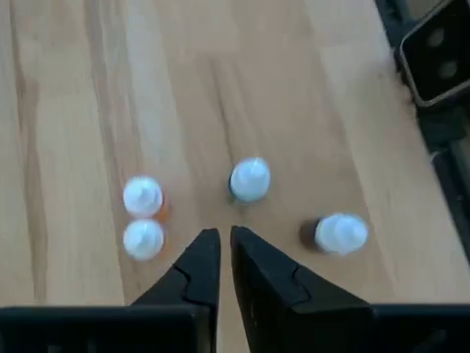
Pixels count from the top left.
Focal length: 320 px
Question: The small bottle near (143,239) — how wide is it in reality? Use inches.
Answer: 0.7 inches

